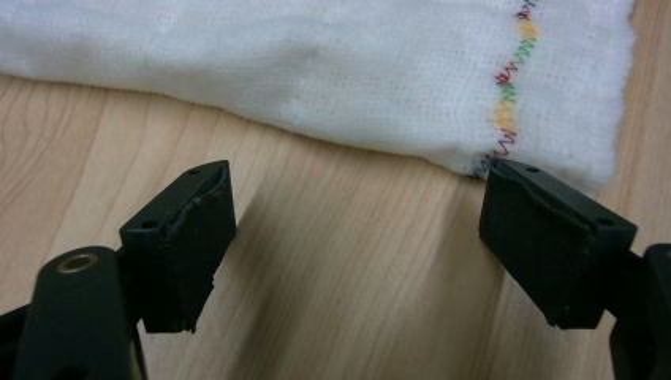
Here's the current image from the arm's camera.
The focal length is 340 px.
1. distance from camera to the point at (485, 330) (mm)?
93
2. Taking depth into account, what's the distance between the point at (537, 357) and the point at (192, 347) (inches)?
3.7
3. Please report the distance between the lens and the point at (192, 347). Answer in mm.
93
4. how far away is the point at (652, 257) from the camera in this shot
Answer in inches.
2.4
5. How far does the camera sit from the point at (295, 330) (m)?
0.094
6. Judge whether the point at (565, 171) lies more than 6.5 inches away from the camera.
no
